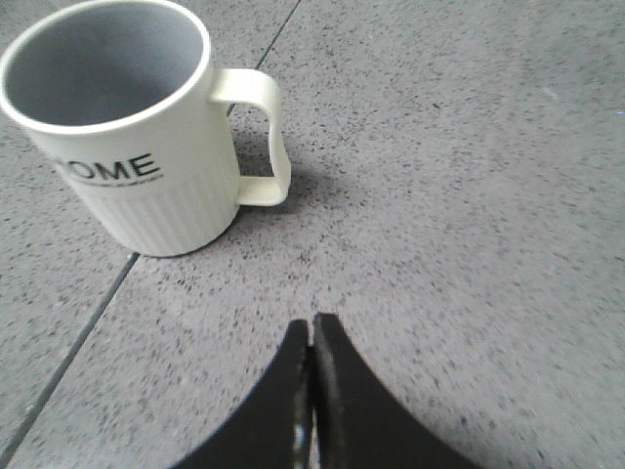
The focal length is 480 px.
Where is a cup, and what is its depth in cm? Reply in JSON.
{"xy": [113, 85], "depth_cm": 21.2}
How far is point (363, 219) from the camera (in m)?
0.248
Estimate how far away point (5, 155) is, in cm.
29.5
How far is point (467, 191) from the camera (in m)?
0.254
